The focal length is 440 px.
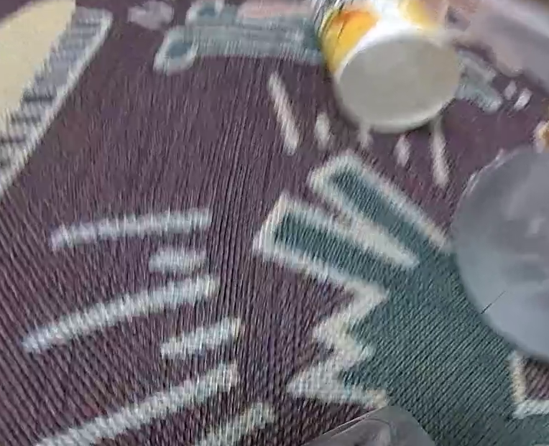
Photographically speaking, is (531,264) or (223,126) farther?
(223,126)

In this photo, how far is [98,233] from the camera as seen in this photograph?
16.8cm

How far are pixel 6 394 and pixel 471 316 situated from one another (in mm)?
188

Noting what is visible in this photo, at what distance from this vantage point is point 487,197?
161 millimetres

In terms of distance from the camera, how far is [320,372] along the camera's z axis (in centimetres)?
14.8

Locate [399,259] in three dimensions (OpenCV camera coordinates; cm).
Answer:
(5.3, 1.5, 18.3)

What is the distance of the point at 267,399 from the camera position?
0.140 metres

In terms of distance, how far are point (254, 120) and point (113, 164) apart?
7.1cm

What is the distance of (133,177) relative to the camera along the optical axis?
187mm

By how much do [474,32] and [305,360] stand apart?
331 mm

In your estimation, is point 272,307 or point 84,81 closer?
point 272,307

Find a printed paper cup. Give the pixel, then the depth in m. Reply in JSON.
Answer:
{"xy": [386, 52], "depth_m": 0.192}

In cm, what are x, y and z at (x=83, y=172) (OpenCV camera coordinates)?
(-8.5, -2.6, 18.5)

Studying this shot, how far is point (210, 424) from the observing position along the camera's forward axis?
0.132m

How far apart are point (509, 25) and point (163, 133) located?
29.0 cm

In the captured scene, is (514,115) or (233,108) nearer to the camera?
(233,108)

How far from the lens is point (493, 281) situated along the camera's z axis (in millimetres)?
170

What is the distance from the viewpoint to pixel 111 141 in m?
0.198
